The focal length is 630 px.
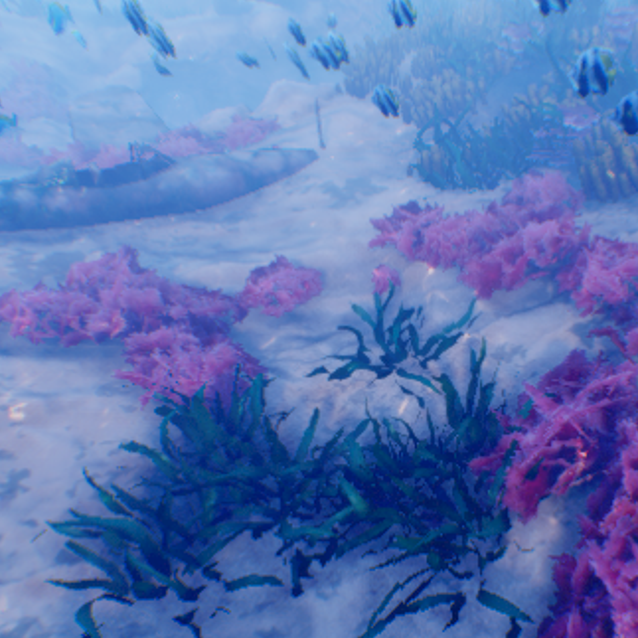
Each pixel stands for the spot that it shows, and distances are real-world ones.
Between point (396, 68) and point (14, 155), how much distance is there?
9.78 m

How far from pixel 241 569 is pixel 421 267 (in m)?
5.20

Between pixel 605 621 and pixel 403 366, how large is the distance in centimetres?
386

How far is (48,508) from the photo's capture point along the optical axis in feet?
21.1

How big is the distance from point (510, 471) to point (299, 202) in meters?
8.06

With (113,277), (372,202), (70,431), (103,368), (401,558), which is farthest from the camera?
(372,202)

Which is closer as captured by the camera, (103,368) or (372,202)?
(103,368)

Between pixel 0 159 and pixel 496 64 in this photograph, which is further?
pixel 0 159

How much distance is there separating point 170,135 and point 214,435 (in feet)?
36.7

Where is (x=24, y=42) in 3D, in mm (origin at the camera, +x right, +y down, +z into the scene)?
(-10261, -9724, 25811)

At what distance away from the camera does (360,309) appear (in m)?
7.97

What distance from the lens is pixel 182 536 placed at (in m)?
5.76

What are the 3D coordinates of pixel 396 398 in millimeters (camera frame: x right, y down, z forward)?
(891, 905, 6995)

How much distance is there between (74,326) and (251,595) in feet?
14.5

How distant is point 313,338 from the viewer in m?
8.38

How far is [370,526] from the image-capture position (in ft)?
18.7

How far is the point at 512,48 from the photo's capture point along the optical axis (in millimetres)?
14243

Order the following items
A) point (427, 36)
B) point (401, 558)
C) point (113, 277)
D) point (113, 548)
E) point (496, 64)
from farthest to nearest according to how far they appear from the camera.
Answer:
point (427, 36) → point (496, 64) → point (113, 277) → point (113, 548) → point (401, 558)

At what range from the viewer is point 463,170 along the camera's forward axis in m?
11.2

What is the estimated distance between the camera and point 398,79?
53.7ft

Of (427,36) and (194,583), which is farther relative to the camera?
(427,36)

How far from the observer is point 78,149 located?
14803mm

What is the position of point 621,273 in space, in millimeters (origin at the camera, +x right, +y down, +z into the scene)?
(3413, -508, 6779)
